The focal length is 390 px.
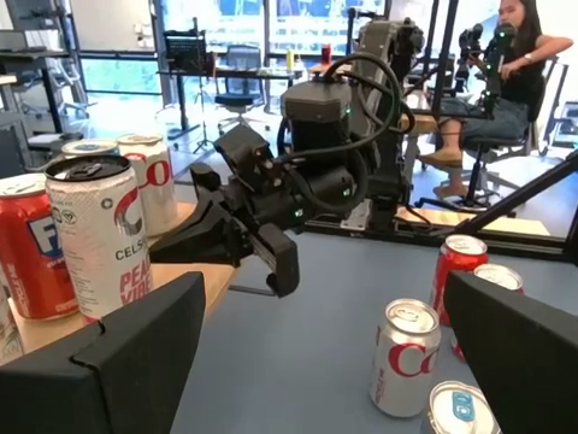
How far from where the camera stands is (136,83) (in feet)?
16.347

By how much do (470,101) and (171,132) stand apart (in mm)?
3294

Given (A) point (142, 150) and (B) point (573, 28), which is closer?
(A) point (142, 150)

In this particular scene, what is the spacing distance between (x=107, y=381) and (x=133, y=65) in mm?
5557

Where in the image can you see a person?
[508,60]

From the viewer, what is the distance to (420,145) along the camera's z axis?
2.360 m

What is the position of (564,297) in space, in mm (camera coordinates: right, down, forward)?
(456, 133, 639)

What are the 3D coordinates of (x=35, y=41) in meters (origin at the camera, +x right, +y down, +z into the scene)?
(-2.643, -1.826, 4.034)

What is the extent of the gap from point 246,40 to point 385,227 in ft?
13.475

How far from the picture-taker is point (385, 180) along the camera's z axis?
29.15 inches

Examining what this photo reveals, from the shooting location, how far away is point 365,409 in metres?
0.446

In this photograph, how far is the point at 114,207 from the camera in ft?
0.924

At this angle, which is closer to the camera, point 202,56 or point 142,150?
point 142,150

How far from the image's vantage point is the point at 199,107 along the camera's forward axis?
4.546 metres

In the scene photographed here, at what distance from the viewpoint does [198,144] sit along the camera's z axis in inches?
170.01

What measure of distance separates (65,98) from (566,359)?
5.727 meters

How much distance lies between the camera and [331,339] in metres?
0.549

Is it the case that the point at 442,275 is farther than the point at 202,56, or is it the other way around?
the point at 202,56
